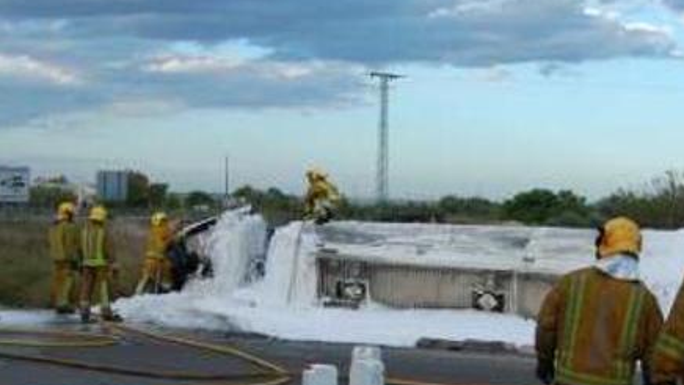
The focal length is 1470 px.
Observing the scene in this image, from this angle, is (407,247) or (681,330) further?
(407,247)

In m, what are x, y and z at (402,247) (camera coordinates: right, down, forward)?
(0.96, 0.87, 23.20)

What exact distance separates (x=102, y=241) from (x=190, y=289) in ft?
9.56

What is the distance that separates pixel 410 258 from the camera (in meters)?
22.8

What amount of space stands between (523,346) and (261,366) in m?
4.85

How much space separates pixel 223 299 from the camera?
958 inches

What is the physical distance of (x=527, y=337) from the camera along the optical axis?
790 inches

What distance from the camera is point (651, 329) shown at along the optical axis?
7.60 metres

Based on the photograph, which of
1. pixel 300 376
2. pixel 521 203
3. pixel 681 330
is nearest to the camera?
pixel 681 330

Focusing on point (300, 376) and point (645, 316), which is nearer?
point (645, 316)

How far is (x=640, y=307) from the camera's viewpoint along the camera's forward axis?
7.57 metres

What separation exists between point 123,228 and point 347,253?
27056 mm

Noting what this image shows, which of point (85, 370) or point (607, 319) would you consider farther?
point (85, 370)

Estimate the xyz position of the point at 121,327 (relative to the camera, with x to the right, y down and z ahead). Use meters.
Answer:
(-3.24, 1.99, 21.76)

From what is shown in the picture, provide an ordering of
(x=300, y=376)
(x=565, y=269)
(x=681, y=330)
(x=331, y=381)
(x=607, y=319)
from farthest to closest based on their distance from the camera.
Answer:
(x=565, y=269)
(x=300, y=376)
(x=331, y=381)
(x=607, y=319)
(x=681, y=330)

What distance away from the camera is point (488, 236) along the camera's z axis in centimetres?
2337

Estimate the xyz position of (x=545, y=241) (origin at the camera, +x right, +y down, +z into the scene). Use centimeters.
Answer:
(311, 74, 2235)

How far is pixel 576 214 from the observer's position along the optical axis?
39752 mm

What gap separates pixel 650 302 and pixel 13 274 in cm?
2678

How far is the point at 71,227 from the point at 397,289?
216 inches

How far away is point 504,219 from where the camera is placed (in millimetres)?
43033

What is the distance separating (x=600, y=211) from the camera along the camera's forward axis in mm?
36061

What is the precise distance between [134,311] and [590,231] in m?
7.61
